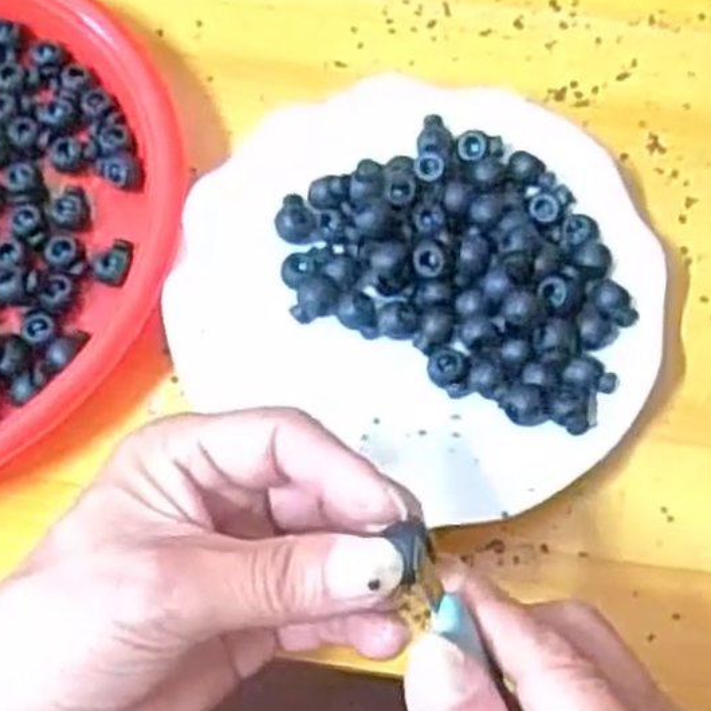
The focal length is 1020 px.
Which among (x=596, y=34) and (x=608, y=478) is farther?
(x=596, y=34)

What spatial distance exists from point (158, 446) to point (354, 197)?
0.15m

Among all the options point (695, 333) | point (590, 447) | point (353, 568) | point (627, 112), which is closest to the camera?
point (353, 568)

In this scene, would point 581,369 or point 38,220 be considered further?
point 38,220

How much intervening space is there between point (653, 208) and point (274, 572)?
0.25 meters

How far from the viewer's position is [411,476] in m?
0.37

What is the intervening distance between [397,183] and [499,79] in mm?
90

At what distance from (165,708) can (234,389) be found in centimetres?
12.3

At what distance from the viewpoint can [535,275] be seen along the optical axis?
380 mm

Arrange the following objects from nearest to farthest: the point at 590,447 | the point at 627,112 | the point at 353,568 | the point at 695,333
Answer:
the point at 353,568
the point at 590,447
the point at 695,333
the point at 627,112

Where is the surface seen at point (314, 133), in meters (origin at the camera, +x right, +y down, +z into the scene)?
(-0.017, -0.091, 0.417)

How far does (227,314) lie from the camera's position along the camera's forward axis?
394 mm

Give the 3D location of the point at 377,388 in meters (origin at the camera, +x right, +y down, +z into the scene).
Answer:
(0.009, 0.013, 0.394)

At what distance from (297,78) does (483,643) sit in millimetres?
282

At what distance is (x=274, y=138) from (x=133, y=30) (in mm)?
100

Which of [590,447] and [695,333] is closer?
[590,447]

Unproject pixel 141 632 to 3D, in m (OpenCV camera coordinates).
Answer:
(-0.053, 0.069, 0.257)

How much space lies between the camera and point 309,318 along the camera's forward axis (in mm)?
399

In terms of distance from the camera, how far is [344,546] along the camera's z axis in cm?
26.2

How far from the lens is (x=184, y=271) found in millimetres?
393

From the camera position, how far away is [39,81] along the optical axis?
441 mm

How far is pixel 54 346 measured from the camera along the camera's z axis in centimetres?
39.1

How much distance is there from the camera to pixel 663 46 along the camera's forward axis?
458 millimetres
